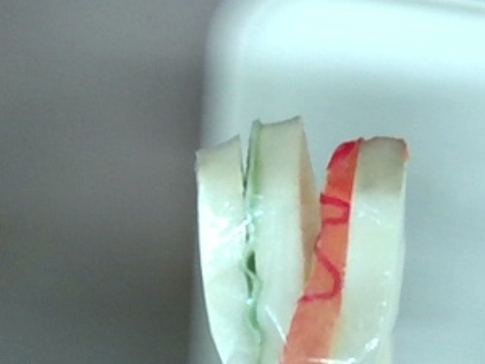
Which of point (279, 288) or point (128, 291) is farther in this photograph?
point (128, 291)

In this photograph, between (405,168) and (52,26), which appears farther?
(52,26)

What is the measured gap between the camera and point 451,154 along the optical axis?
0.265 m

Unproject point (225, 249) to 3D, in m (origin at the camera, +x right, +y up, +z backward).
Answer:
(-0.003, -0.014, -0.131)

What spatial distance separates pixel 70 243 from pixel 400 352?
162 mm

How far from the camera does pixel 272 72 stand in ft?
0.864

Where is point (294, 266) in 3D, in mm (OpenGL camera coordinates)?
(11, -17, -127)

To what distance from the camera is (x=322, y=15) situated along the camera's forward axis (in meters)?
0.255

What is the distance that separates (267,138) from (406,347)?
0.647 ft

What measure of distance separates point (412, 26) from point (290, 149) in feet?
0.474

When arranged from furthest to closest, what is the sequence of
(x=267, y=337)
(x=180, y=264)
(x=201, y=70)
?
(x=180, y=264) > (x=201, y=70) > (x=267, y=337)

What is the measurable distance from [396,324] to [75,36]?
18.9 cm

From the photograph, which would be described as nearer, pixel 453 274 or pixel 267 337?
pixel 267 337

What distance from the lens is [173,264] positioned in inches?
11.62

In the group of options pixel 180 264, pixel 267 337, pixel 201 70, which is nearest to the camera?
pixel 267 337

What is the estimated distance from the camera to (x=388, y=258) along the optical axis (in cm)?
12.4

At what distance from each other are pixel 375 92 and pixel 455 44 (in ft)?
0.125

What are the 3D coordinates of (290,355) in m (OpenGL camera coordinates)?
(0.010, -0.035, -0.125)

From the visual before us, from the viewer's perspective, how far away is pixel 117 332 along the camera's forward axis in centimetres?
30.8

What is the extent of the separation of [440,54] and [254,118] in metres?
0.082

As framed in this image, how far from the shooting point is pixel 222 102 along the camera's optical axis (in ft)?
0.886

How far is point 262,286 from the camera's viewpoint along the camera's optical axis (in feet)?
0.419

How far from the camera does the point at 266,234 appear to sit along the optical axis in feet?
0.424
